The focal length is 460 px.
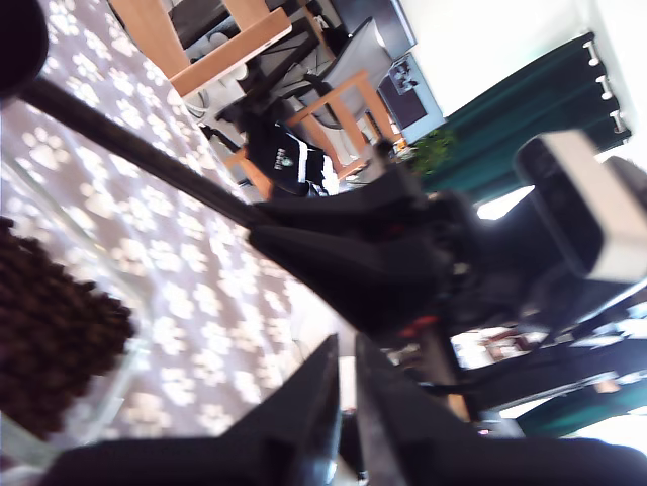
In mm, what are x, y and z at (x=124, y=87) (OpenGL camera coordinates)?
(-219, 171, -489)

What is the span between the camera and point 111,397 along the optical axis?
21.9cm

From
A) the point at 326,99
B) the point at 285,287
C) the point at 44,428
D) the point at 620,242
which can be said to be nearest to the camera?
the point at 620,242

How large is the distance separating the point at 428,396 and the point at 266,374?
15.34 inches

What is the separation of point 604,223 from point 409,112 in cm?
353.3

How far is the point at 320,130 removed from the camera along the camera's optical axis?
205.8cm

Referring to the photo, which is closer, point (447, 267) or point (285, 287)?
point (447, 267)

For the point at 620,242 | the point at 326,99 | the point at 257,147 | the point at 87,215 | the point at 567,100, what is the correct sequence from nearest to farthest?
the point at 620,242 < the point at 87,215 < the point at 257,147 < the point at 326,99 < the point at 567,100

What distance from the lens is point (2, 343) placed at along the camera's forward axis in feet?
0.681

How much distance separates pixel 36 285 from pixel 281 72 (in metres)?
2.741

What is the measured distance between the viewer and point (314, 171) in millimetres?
1740

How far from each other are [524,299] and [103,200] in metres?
0.321

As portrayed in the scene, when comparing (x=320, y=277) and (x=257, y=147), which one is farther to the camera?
(x=257, y=147)

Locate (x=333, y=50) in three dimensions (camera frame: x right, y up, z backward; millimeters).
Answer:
(16, 1272, -2948)

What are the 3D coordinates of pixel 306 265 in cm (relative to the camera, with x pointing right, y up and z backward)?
(-1.0, -0.7, -19.8)

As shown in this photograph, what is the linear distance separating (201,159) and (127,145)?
16.71 inches

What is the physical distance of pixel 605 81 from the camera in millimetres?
3248

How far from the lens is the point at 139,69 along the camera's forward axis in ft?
1.733

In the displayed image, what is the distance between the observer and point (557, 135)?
0.669 feet

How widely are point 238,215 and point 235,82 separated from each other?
1918 millimetres

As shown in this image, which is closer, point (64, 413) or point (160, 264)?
point (64, 413)

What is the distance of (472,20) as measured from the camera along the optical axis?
3.108m

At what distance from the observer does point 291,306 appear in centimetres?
57.9
